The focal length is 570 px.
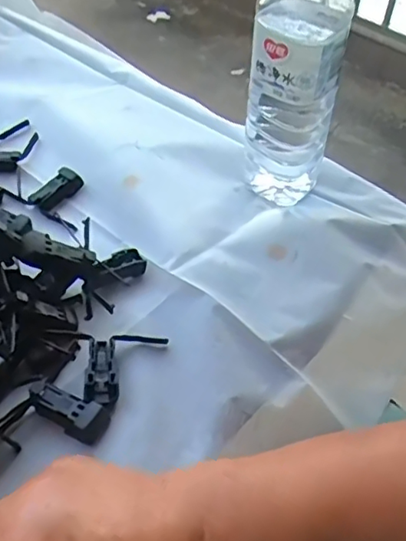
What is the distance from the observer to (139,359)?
1.228 feet

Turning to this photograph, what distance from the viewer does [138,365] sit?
1.221 feet

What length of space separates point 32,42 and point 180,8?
1581mm

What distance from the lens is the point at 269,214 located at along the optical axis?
47.6 cm

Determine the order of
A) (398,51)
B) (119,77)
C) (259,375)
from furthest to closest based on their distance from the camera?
(398,51) > (119,77) > (259,375)

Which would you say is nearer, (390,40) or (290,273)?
(290,273)

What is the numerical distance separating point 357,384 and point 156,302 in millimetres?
151

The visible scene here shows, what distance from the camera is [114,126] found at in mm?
567

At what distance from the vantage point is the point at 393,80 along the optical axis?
1.747 metres

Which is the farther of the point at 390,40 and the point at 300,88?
the point at 390,40

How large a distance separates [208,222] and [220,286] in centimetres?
7.9

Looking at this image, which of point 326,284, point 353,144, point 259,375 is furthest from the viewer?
point 353,144

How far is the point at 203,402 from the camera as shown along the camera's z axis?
352 mm

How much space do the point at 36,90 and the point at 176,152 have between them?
198 millimetres

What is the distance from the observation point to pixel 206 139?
538 millimetres

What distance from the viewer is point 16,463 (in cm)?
32.9

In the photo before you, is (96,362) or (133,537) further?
(96,362)

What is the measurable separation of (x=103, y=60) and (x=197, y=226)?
0.957 feet

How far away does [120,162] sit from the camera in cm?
48.3

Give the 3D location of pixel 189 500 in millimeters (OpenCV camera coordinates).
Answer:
(-6, 107, 268)

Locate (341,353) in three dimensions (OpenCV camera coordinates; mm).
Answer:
(97, 58, 396)

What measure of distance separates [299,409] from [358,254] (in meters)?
0.140

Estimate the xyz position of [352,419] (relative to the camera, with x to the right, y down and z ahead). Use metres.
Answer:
(0.100, 0.100, 0.380)
